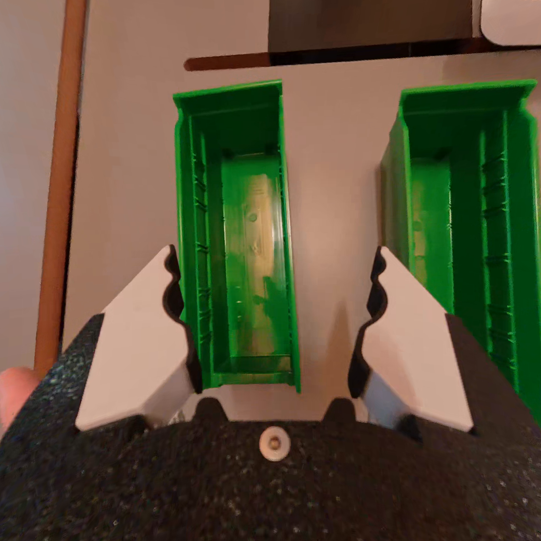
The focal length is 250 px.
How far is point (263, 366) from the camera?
0.284 metres

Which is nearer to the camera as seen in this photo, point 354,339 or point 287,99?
point 354,339

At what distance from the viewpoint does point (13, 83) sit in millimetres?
364

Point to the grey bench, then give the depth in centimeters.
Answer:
(331,196), 32.0 centimeters

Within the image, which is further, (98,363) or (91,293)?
(91,293)

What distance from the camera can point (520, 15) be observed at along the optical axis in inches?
11.63

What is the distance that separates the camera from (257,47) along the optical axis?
0.345 m

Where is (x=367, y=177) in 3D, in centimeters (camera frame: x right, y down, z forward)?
(12.3, -11.6, 31.5)

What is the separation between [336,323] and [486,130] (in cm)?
25.3

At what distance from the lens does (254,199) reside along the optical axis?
332mm

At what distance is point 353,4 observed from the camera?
0.329 meters

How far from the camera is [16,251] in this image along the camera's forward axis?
0.349 m

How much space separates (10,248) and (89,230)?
100mm

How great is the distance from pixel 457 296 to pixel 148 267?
1.052 ft

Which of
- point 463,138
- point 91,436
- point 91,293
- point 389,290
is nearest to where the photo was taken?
point 91,436

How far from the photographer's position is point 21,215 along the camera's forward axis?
0.351 m

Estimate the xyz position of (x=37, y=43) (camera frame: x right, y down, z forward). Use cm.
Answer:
(-32.1, -31.6, 36.2)

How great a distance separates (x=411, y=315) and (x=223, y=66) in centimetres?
41.7
